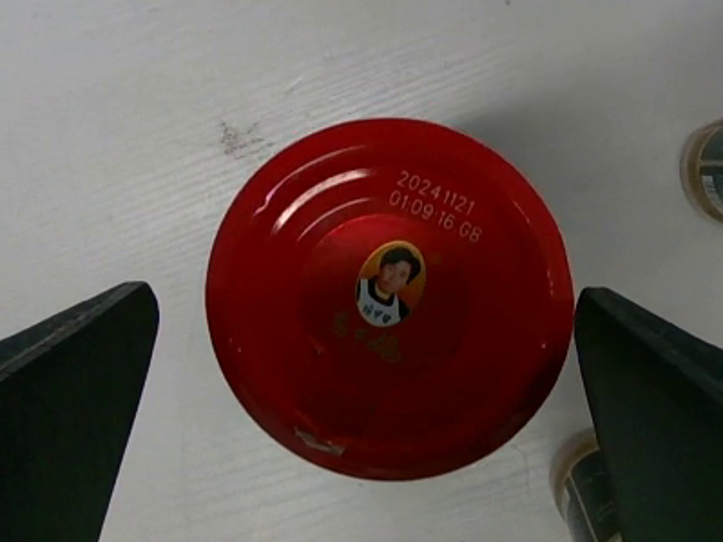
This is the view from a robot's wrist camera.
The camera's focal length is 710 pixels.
Q1. Compute the depth of point x=602, y=327 in camera coordinates. (in millimeters) Roughly is fine.
A1. 130 mm

Q2. distance from camera to point x=216, y=183 (millimeters)? Roughly is fine.
A2. 258 mm

Q3. which one is more distant point x=444, y=138 or point x=399, y=530
A3. point x=399, y=530

Q4. Of point x=308, y=254 and point x=0, y=106, which is a longer way from the camera?
A4. point x=0, y=106

Q5. Camera-to-squat red-lidded jar at x=390, y=298 range (millimeters)? Roughly is fine.
A5. 123 mm

